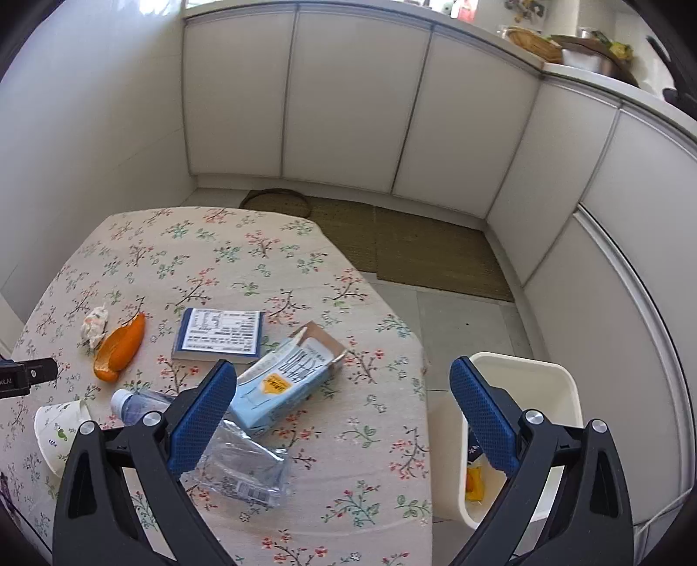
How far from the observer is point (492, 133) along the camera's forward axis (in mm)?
694

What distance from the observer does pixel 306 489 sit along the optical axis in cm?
18.4

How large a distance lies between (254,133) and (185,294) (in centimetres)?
72.9

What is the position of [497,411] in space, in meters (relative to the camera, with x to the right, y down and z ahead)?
(0.049, 0.039, 0.069)

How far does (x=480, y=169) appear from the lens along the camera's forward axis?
2.625 feet

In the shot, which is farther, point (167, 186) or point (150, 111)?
point (167, 186)

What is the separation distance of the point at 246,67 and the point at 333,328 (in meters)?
0.851

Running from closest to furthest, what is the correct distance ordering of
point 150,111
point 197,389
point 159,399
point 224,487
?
point 197,389 < point 224,487 < point 159,399 < point 150,111

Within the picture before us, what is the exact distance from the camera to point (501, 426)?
0.063m

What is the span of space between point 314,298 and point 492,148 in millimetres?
843

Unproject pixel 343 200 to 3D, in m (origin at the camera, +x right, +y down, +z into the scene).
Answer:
(-0.001, -0.337, 0.992)

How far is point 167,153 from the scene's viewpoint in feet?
2.286

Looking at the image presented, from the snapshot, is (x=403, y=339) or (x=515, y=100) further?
(x=515, y=100)

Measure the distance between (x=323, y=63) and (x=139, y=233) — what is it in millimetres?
688

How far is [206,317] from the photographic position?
0.871ft

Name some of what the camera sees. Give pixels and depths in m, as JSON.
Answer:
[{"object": "carton", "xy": [288, 377], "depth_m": 0.229}, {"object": "flattened bottle", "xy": [141, 406], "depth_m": 0.165}]

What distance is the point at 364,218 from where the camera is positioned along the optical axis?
93.4 centimetres

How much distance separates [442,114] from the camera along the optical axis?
0.681 m
